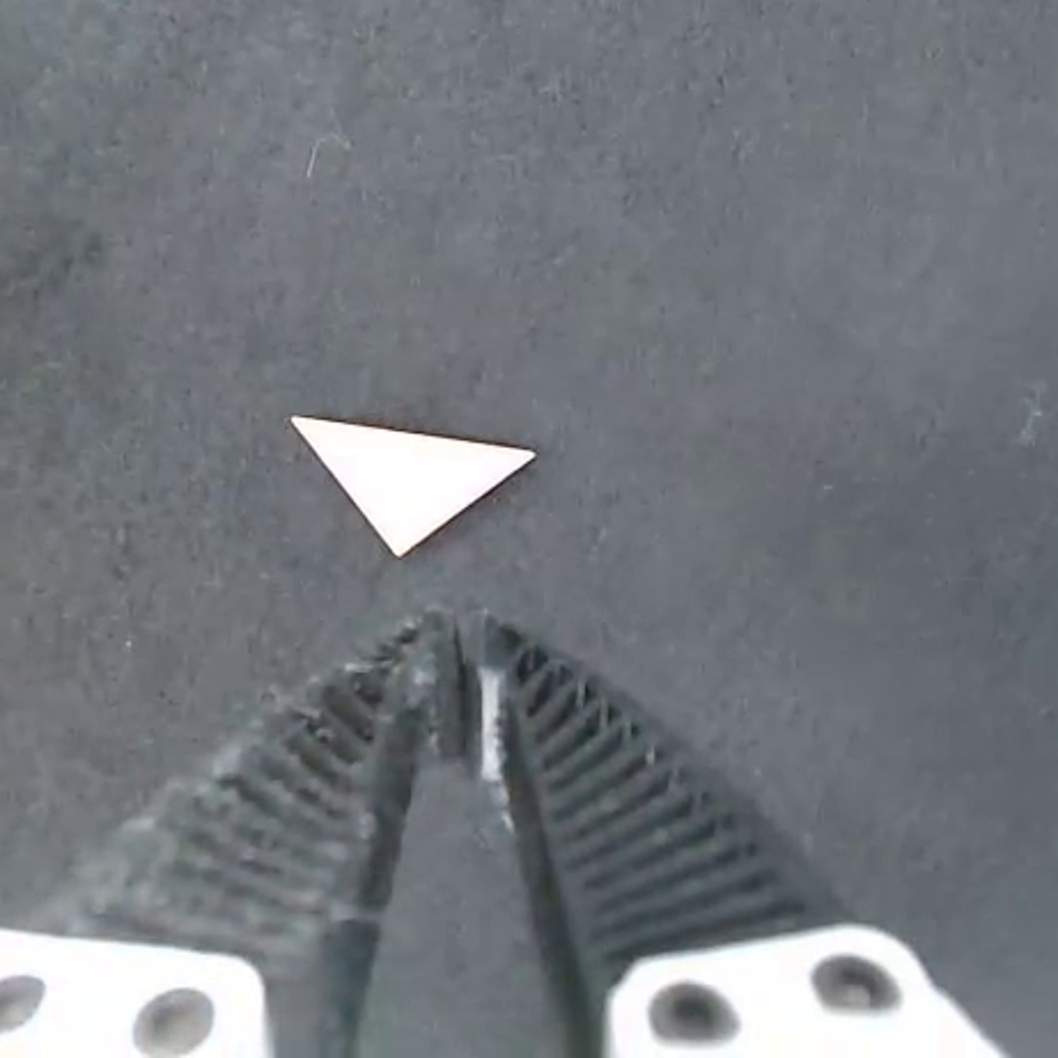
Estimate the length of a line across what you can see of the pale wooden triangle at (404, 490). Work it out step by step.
Real size ≈ 2.6 cm
Edges: (396, 553), (413, 433)
Apparent size = √((413 − 396)² + (553 − 433)²) = 121 px
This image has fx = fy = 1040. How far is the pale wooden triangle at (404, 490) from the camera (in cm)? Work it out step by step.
Distance = focal length × real size ÷ apparent size = 1040 × 2.6 ÷ 121 = 22.3 cm
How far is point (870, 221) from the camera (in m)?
0.228
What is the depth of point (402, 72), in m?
0.211
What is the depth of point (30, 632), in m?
0.216
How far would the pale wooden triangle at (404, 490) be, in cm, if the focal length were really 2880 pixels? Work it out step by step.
Distance = focal length × real size ÷ apparent size = 2880 × 2.6 ÷ 121 = 61.9 cm
